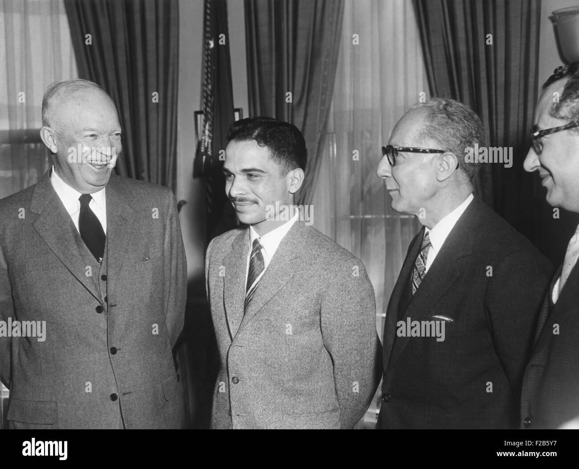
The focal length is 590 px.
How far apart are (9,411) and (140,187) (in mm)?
992

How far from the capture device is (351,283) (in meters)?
2.06

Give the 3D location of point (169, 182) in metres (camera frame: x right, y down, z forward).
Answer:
(-0.91, -0.40, 4.49)

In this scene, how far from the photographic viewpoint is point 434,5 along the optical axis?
3.77m

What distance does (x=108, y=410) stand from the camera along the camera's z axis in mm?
2225

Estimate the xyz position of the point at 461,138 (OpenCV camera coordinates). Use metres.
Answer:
(0.61, -0.34, 2.09)

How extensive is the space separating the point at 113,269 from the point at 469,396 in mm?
1356

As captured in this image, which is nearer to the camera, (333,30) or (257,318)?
(257,318)

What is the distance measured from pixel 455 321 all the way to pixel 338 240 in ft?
7.76

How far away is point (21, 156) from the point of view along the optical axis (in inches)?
172

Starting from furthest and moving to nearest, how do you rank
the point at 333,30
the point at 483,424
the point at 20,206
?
the point at 333,30, the point at 20,206, the point at 483,424

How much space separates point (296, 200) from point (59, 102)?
212cm

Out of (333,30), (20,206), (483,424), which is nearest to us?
(483,424)

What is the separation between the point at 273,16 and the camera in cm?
420

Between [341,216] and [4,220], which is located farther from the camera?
[341,216]

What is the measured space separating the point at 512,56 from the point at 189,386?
3.20m

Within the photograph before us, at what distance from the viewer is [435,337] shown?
74.9 inches

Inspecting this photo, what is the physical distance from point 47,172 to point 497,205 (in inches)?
101

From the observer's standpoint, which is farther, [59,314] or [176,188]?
[176,188]

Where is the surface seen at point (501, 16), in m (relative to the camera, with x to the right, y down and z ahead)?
(1.28, -1.31, 3.57)

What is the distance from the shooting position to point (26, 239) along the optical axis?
7.29 ft

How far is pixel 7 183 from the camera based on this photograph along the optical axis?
436 cm

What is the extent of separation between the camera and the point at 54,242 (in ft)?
7.23
